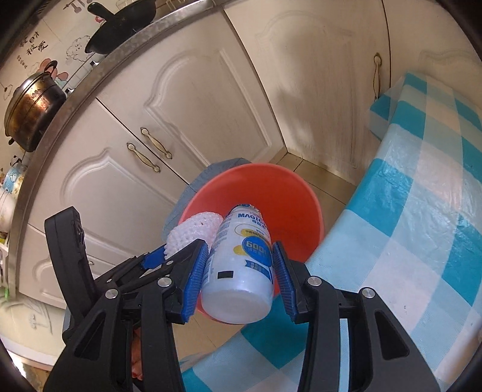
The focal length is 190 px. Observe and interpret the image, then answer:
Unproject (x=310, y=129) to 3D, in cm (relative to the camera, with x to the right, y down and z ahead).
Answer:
(23.5, -23.9, 57.7)

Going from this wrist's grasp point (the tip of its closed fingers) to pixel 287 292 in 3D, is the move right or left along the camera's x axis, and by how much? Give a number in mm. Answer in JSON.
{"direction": "right", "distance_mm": 20}

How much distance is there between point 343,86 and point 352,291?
438 mm

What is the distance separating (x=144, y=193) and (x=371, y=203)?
1.789 ft

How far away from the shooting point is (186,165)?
1.797 feet

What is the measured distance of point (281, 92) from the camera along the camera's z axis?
1.700 feet

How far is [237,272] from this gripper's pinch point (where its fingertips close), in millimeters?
41

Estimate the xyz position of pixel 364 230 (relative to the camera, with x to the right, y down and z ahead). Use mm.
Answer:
(82, 21, 105)

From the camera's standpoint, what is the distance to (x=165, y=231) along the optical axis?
368 millimetres

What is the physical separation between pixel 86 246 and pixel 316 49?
836 mm

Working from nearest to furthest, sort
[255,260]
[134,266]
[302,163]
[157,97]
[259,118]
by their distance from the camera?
[255,260] → [134,266] → [157,97] → [259,118] → [302,163]

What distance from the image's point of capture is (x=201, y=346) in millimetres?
595

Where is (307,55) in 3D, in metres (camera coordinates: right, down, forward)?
(0.155, -0.343, 0.324)

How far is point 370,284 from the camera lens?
8.7cm

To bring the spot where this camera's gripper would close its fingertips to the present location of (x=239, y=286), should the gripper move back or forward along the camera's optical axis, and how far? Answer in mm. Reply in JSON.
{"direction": "back", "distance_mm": 46}

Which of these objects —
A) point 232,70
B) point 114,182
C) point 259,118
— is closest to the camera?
point 114,182

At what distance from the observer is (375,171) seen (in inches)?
4.68

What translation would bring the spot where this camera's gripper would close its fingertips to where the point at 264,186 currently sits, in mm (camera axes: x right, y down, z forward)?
(37, -59, 192)

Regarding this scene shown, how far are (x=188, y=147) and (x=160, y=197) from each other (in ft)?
0.593

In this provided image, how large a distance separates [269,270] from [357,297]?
52mm

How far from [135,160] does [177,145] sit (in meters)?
0.130

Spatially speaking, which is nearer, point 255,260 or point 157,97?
point 255,260

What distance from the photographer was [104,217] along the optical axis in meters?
0.437

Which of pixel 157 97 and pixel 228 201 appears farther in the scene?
pixel 157 97

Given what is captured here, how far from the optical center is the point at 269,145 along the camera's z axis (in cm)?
74.3

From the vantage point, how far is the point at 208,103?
483 millimetres

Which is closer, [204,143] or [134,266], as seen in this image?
[134,266]
